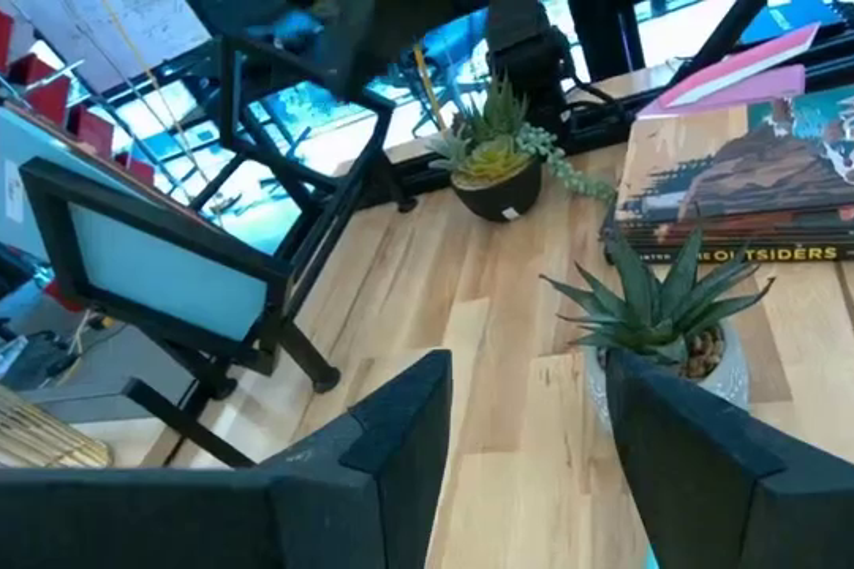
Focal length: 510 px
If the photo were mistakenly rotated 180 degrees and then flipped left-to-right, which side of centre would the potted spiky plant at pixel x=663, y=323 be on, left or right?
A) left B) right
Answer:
B
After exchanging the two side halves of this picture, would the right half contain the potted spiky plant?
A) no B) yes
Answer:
A
